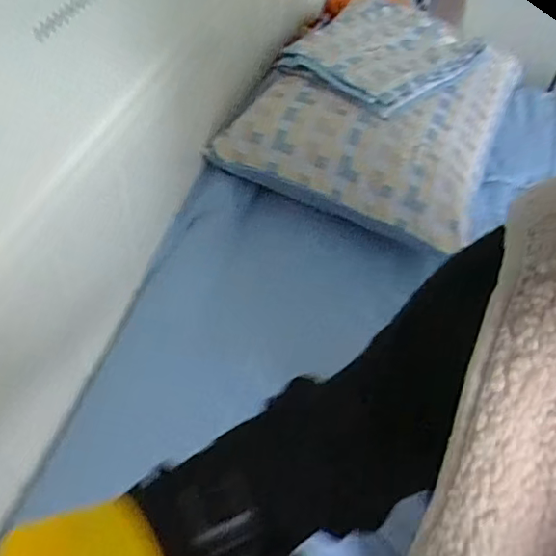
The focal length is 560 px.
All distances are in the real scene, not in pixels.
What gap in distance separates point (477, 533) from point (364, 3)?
118.9 centimetres

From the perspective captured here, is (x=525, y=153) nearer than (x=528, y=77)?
Yes

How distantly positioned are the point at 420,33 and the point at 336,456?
96.5cm

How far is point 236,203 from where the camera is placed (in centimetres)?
90.6

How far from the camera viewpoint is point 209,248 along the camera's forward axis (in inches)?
34.59

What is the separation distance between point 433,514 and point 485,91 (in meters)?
1.004

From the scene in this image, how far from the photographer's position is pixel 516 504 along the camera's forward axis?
205 millimetres

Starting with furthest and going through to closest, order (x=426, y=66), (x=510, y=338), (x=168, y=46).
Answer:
(x=426, y=66)
(x=168, y=46)
(x=510, y=338)

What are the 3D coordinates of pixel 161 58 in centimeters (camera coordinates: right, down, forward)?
(-16.7, -31.4, 80.3)

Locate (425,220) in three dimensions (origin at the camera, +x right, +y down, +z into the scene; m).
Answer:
(0.214, -0.084, 0.822)

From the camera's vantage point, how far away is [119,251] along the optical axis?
2.373 ft

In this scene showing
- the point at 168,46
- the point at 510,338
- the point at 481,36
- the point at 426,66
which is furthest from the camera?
the point at 481,36

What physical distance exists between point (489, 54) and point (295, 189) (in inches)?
20.11

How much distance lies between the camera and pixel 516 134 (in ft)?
3.677

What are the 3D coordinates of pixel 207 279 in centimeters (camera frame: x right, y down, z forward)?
(-11.1, 0.3, 88.1)

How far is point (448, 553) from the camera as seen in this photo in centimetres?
21.8

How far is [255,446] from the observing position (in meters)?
0.381

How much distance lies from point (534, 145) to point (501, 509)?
106.1cm

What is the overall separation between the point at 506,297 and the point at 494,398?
37 millimetres

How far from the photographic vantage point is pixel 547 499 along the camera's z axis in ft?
0.677

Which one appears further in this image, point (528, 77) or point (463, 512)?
point (528, 77)

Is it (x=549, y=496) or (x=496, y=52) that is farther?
(x=496, y=52)

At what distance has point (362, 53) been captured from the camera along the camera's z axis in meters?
1.005
